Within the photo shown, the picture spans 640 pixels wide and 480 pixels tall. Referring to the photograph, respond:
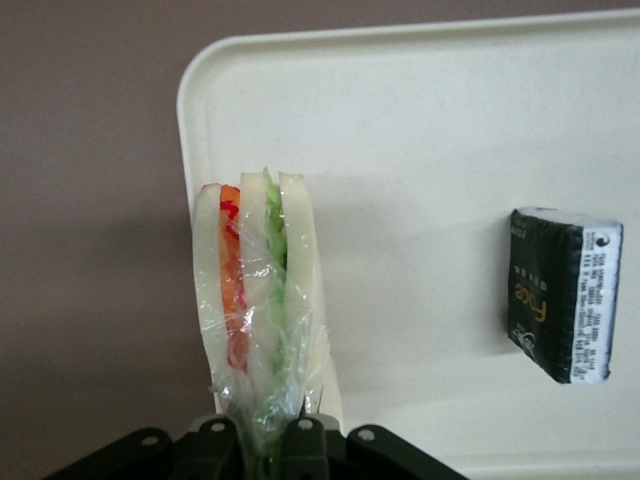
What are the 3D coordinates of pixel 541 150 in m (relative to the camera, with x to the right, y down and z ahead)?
(0.119, -0.051, 0.209)

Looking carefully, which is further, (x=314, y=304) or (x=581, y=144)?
(x=581, y=144)

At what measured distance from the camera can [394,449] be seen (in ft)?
0.333

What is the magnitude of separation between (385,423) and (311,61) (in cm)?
21.4

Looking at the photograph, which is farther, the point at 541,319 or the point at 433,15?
the point at 433,15

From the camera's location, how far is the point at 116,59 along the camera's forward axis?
20.5 cm

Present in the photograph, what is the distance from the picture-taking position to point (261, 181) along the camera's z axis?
142mm

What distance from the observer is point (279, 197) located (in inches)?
5.68

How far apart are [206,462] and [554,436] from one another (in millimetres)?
238

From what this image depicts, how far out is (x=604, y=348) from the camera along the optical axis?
15.8 centimetres

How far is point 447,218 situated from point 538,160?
0.058 meters

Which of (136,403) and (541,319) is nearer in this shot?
(541,319)

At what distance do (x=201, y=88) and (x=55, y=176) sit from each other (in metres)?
0.098

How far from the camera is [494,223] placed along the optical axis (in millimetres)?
217

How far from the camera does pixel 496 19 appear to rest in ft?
0.651

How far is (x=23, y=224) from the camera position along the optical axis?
22.1cm

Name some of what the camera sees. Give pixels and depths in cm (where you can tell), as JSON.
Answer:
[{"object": "clear-wrapped sandwich", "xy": [262, 290]}, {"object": "small black packet", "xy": [560, 295], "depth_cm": 16.0}]

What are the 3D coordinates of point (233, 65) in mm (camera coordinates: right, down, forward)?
(-47, -94, 202)
